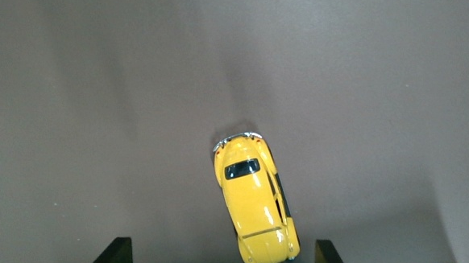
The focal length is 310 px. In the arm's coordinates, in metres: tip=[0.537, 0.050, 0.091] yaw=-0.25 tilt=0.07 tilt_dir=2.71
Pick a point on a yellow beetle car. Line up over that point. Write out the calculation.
Yellow beetle car: at (246, 171)
Where the gripper would land: (237, 205)
Offset right in the image ≈ 0.006 m
Offset up in the image ≈ 0.024 m
Image right, in the arm's axes = (cos(yaw), sin(yaw)) = (cos(-0.25), sin(-0.25)) = (0.969, -0.247)
Image up, in the arm's axes = (-sin(yaw), cos(yaw)) = (0.247, 0.969)
Move = offset right × image right + offset up × image up = 0.006 × (0.969, -0.247) + 0.024 × (0.247, 0.969) = (0.012, 0.022) m
Target = tip + move = (0.537, 0.050) + (0.012, 0.022) = (0.549, 0.072) m
Distance to move = √(0.012² + 0.022²) = 0.025 m
Already lined up (within 0.02 m)? 0.025 ≥ 0.02, so no
